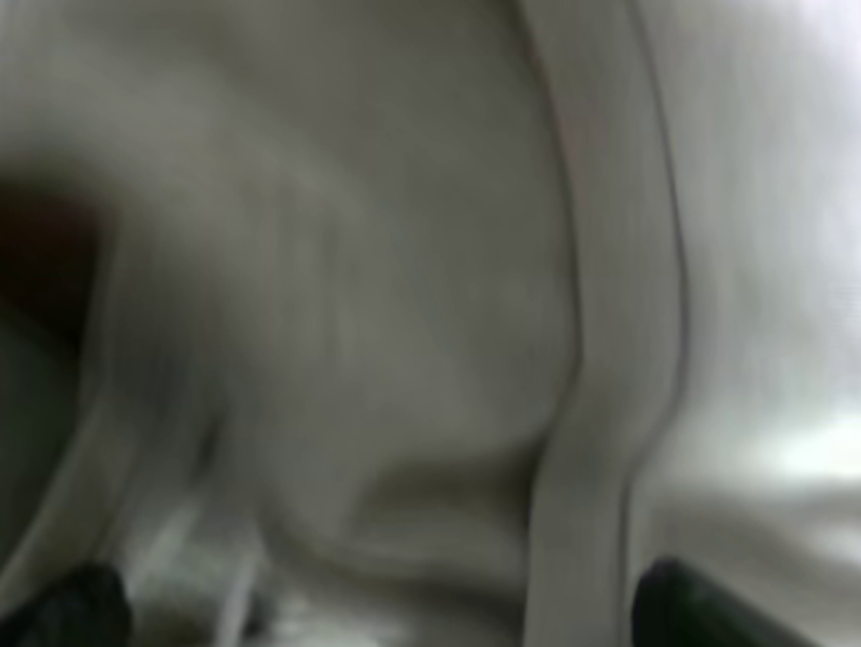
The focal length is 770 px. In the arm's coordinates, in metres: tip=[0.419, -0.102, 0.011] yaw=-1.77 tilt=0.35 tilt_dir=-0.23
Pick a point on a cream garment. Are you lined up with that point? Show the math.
Cream garment: at (452, 337)
Where the gripper would land: (373, 548)
Error right in the image ≈ 0.011 m
Error up in the image ≈ 0.031 m
Image right, in the arm's axes = (cos(yaw), sin(yaw)) = (cos(-1.77), sin(-1.77)) = (-0.198, -0.980)
Image up, in the arm's axes = (-sin(yaw), cos(yaw)) = (0.980, -0.198)
Move = error right × image right + error up × image up = 0.011 × (-0.198, -0.980) + 0.031 × (0.980, -0.198) = (0.028, -0.017) m
Target = tip + move = (0.419, -0.102) + (0.028, -0.017) = (0.447, -0.119) m
Length of the move = √(0.028² + (-0.017)²) = 0.033 m
Lined up (within 0.02 m)? 0.033 ≥ 0.02, so no
